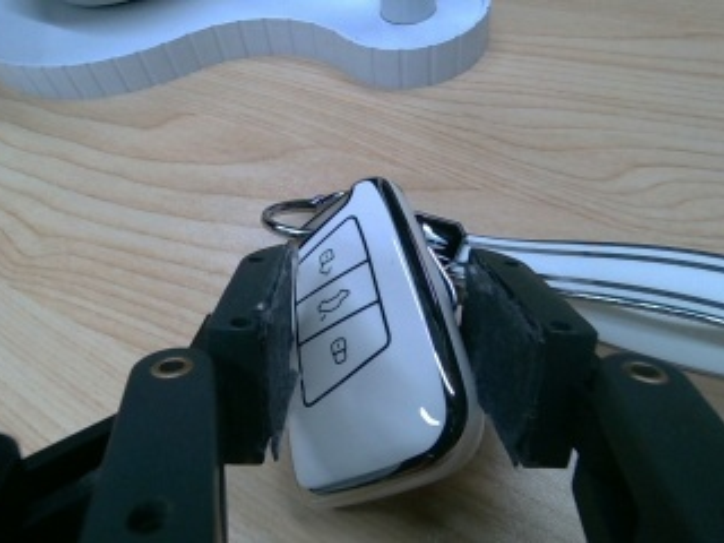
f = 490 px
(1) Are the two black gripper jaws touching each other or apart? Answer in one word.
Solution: Apart
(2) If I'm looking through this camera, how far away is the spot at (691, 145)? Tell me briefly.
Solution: The camera is 148 millimeters from the spot at (691, 145).
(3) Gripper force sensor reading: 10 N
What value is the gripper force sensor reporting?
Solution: 10 N
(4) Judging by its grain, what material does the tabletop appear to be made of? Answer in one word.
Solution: Wood
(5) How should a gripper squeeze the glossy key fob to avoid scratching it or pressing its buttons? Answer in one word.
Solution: Gently
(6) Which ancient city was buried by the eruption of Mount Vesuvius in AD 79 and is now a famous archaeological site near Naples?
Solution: The city was Pompeii.
